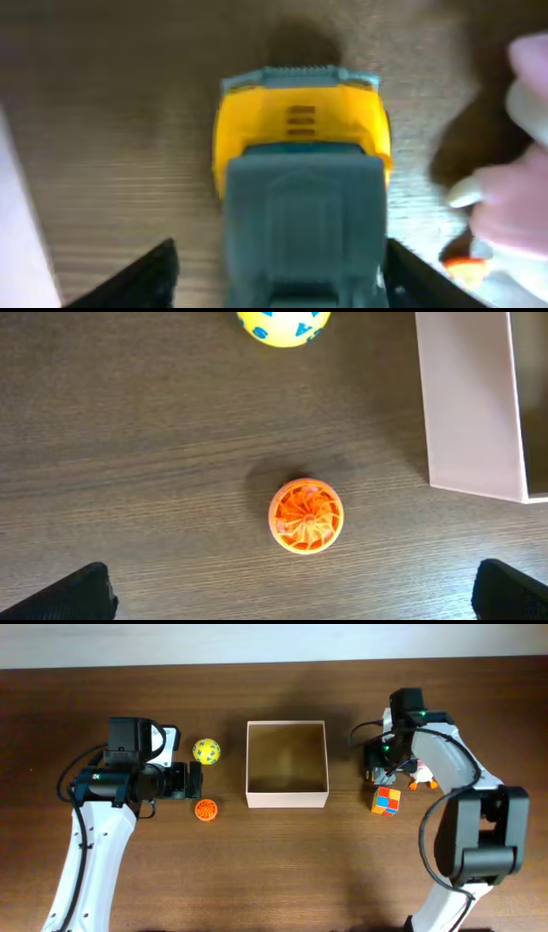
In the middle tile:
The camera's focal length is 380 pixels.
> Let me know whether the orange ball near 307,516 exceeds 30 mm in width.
yes
